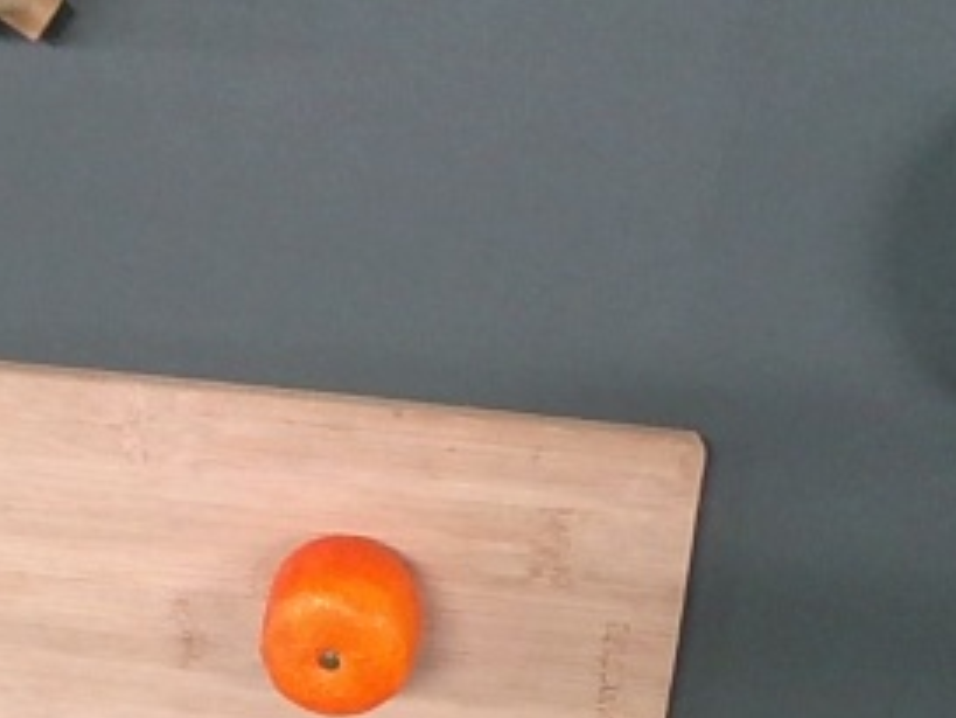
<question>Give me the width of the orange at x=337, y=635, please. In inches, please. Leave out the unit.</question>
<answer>2.4</answer>
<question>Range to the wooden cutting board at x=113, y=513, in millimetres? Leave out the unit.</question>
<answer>586</answer>
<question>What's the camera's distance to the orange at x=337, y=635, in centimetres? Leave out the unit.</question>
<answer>53.3</answer>
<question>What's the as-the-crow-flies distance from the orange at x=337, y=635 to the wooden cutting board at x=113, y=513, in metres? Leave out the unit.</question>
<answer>0.122</answer>
